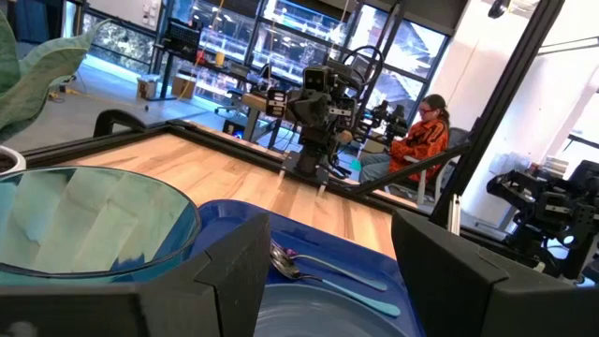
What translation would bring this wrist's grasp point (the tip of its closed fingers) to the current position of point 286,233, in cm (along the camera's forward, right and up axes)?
(38.5, -3.5, -8.2)

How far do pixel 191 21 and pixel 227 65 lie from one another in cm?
74.8

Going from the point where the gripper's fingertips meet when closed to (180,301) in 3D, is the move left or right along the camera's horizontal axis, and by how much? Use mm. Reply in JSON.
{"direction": "left", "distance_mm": 28}

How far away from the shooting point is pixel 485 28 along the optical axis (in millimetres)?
4589

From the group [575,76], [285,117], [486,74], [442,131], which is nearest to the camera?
[285,117]

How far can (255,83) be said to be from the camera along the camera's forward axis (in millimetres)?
4701

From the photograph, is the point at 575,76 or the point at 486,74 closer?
the point at 575,76

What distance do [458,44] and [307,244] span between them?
5240mm

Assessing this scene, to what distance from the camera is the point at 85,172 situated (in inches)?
6.36

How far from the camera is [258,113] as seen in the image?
2203 millimetres

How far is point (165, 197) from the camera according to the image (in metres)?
0.167

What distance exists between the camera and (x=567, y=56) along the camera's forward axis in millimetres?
4045

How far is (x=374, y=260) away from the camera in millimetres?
497

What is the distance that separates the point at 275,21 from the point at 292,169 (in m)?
4.391

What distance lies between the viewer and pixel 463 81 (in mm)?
4722

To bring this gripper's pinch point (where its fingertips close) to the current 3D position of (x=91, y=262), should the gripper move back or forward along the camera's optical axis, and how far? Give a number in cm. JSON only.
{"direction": "forward", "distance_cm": 5.3}

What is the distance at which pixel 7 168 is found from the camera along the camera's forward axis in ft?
0.951

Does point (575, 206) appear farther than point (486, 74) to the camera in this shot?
No

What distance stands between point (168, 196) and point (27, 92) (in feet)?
0.704

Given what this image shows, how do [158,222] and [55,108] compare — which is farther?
[55,108]

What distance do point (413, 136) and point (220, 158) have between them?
2.396 meters

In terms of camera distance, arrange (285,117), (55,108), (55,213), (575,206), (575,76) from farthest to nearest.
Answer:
(575,76), (55,108), (575,206), (285,117), (55,213)

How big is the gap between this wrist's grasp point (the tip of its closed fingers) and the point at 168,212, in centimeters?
10.2

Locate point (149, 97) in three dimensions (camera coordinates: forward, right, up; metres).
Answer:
(4.501, -2.288, 1.101)

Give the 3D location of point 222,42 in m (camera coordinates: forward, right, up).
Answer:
(4.527, -1.202, 1.935)

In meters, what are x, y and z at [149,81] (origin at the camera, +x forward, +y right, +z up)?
(4.385, -2.231, 1.305)

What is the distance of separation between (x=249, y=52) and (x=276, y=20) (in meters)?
0.635
